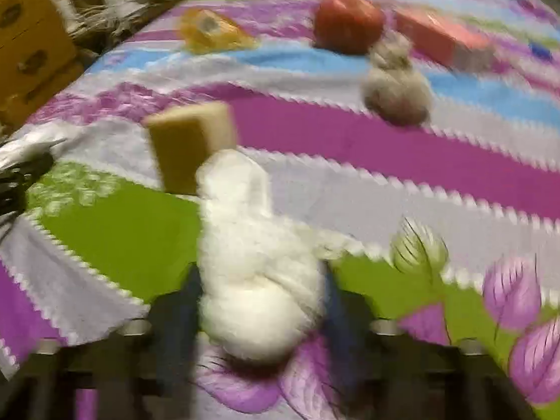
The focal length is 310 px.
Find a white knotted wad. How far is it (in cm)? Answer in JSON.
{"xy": [256, 264], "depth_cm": 10.1}
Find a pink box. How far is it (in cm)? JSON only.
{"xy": [444, 41], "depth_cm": 24.3}
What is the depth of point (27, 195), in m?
0.197
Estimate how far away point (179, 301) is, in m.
0.095
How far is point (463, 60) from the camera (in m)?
0.229
